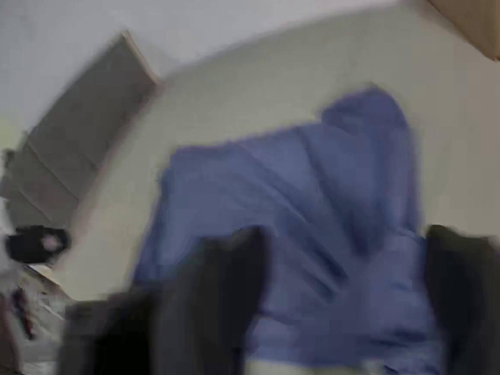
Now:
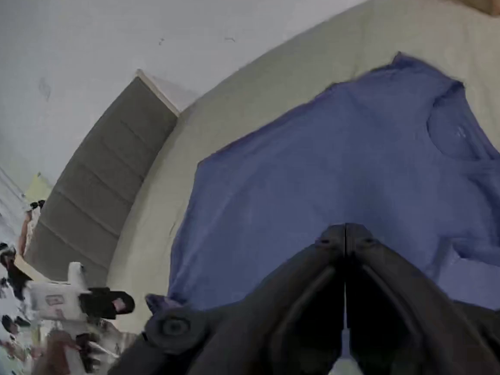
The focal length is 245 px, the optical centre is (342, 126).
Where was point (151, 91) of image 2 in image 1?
[132, 51]
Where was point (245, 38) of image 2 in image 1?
[237, 18]
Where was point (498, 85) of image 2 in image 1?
[479, 136]
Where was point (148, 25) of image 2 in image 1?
out of view
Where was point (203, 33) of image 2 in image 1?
[196, 5]
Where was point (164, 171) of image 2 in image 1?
[132, 142]
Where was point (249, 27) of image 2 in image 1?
[243, 9]
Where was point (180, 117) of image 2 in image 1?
[158, 85]
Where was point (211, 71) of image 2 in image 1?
[196, 44]
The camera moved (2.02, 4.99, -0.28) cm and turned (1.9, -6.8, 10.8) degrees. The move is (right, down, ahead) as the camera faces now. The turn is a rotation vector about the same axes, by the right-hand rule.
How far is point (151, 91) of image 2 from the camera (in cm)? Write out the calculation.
In image 1: (132, 51)
Lens distortion: too large to triangulate
Estimated depth ≈ 113.7 cm
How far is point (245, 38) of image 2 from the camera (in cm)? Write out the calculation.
In image 1: (237, 18)
Lens distortion: too large to triangulate
Estimated depth ≈ 108.3 cm
